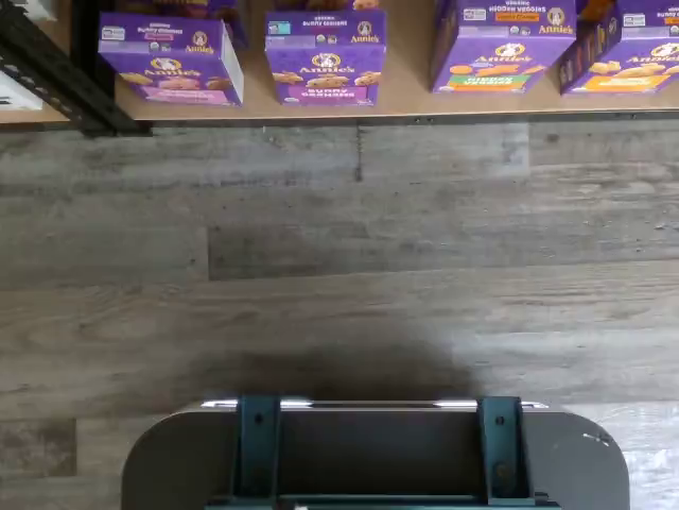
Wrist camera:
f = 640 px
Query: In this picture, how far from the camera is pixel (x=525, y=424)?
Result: approx. 26.1 in
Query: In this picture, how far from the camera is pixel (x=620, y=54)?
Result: approx. 31.0 in
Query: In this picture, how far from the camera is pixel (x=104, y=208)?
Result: approx. 38.7 in
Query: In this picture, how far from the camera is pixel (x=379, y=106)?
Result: approx. 36.6 in
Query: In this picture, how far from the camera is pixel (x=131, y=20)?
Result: approx. 28.5 in
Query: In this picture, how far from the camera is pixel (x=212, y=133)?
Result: approx. 39.2 in
